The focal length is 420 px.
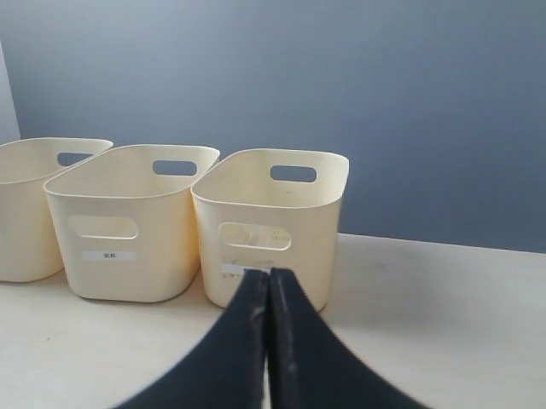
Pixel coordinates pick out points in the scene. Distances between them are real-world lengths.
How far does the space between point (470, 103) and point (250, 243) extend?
52.8 centimetres

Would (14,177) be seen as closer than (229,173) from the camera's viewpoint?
No

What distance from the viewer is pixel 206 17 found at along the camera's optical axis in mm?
935

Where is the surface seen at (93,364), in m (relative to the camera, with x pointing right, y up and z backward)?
(-0.177, -0.177, -0.420)

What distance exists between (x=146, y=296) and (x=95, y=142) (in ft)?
1.118

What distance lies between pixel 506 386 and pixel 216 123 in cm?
80.2

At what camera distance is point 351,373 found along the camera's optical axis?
2.72 inches

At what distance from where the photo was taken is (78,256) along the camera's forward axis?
1.624ft

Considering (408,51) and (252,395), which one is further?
(408,51)

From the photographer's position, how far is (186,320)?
0.485 meters

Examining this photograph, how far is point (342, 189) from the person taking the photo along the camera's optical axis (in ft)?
1.581

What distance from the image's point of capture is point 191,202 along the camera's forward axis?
0.494 meters

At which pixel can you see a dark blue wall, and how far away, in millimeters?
(384, 85), 878 millimeters

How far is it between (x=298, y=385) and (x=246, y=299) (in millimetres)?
33

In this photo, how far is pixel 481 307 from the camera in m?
0.507

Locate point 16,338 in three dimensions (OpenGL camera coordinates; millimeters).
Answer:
(-275, -164, -457)

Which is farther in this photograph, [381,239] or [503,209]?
[503,209]

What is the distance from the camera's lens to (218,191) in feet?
1.883
